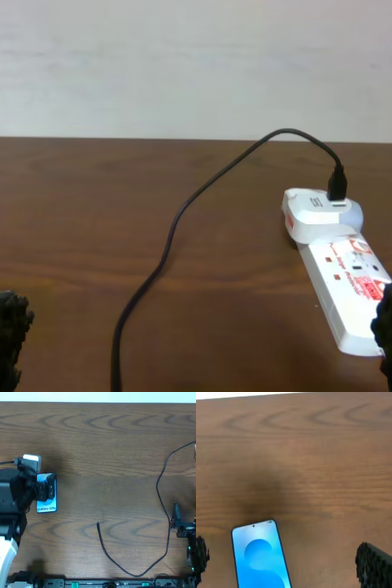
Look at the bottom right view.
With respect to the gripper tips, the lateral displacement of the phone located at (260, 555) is 32mm to the left.
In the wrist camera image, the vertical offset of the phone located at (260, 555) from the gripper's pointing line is 134mm down.
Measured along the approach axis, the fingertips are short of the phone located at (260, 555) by 126mm.
